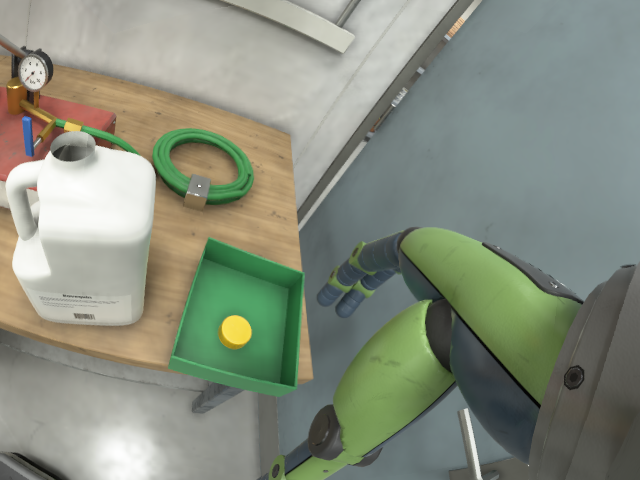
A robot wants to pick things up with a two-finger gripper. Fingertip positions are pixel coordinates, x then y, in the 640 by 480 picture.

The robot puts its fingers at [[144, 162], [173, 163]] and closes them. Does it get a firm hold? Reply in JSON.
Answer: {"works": true}

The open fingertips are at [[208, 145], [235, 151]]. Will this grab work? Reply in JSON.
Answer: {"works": false, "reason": "finger_hits_object"}

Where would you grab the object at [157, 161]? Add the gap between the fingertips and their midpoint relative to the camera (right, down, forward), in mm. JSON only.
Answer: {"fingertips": [[149, 150], [173, 157]], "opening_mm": 56, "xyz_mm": [-334, -181, 566]}

